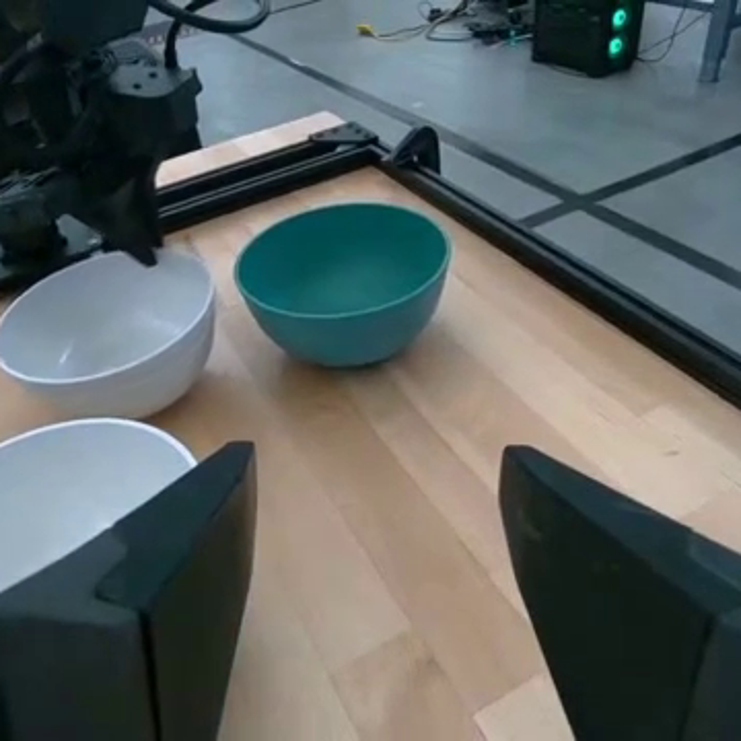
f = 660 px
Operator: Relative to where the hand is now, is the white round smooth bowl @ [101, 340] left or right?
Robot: Left.
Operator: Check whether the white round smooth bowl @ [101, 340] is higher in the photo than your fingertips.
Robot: Yes.
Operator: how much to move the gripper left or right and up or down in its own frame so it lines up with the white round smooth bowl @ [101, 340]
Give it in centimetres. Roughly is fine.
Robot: The gripper should go 18 centimetres to the left and 10 centimetres down.
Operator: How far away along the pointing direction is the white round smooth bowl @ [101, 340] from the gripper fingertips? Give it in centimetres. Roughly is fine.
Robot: ~38 centimetres.
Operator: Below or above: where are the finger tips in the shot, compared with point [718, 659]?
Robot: In the shot, the finger tips are above point [718, 659].
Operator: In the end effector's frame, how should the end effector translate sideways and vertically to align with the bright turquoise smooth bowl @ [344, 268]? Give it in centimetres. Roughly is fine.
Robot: Right by 1 centimetre and down by 6 centimetres.
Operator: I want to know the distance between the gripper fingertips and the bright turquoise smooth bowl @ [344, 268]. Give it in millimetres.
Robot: ~437 millimetres.
